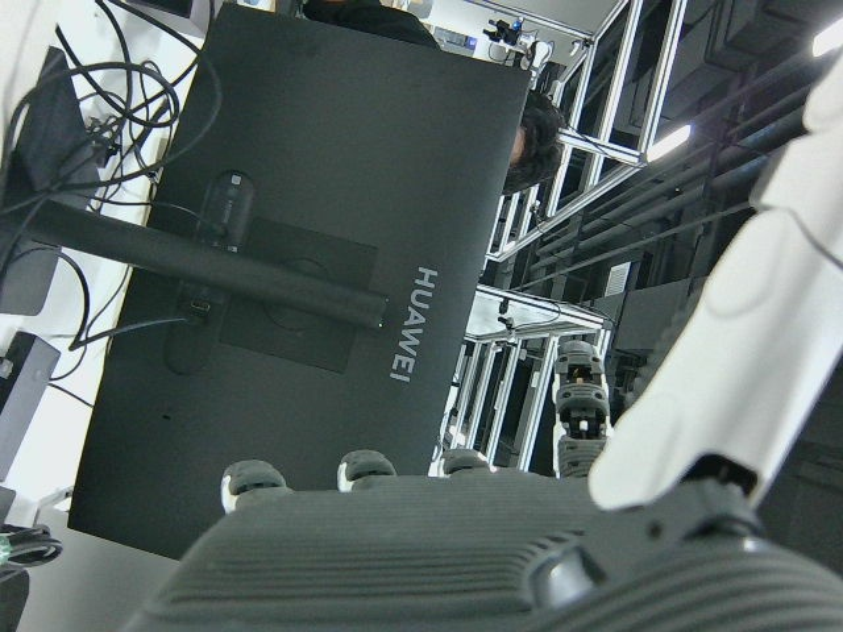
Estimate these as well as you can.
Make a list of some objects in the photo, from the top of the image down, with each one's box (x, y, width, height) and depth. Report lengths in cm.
1. black flat panel: [70, 5, 457, 552], 57.0 cm
2. black cable: [55, 26, 124, 102], 54.6 cm
3. black cable: [0, 196, 49, 99], 44.4 cm

